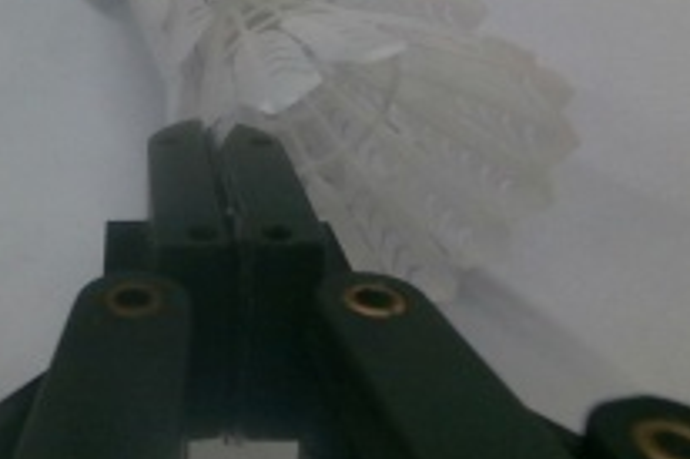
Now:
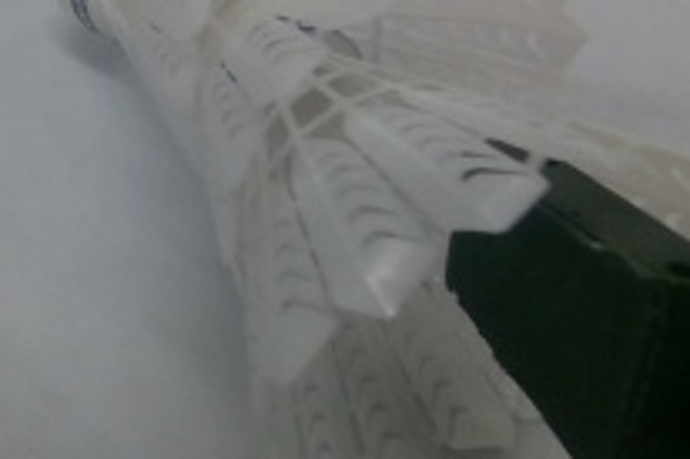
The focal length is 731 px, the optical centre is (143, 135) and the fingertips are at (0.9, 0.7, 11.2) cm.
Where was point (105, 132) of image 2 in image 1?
[96, 60]
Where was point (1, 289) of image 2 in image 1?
out of view
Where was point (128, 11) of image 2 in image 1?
out of view
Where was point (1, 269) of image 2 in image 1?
out of view
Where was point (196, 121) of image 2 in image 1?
[168, 26]
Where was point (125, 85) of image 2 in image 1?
[119, 21]
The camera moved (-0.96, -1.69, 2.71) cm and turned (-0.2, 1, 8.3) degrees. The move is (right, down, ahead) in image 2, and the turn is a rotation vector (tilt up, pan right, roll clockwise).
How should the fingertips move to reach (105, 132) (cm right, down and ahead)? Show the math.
Match in image 1: (96, 60)
Lens distortion: small
Corrected for the turn = (96, 60) rotated by (0.2, -1, -8.3) degrees = (73, 66)
Disparity in y = 66 - 132 = -66 px
Pixels from centre = 66 - 135 = -69 px
Depth = (focal length × move down - pixels from centre × move ahead) / disparity = (731 × (-1.69) - (-69) × 2.71) / (-66) = (-1235.39 - (-186.99)) / (-66) = -1048.4 / (-66) = 15.9 cm
Right of the camera = (x - centre x) × depth / focal length = (105 - 143) × 15.9 / 731 = -0.8 cm
Down from the camera = (y - centre y) × depth / focal length = (132 - 135) × 15.9 / 731 = -0.1 cm
Offset = (right, down, depth) - fingertips = (-0.8, -0.1, 15.9) - (0.9, 0.7, 11.2) = (-1.7, -0.8, 4.7) cm
Would closing now pinch that exact spot? no
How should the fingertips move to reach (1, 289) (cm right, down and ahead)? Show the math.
Match in image 1: out of view, so can't triangulate
Depth ≈ 14.2 cm
Right of the camera = (x - centre x) × depth / focal length = (1 - 143) × 14.2 / 731 = -2.8 cm
Down from the camera = (y - centre y) × depth / focal length = (289 - 135) × 14.2 / 731 = 3.0 cm
Offset = (right, down, depth) - fingertips = (-2.8, 3.0, 14.2) - (0.9, 0.7, 11.2) = (-3.7, 2.3, 3.0) cm
Would closing now pinch that exact spot? no
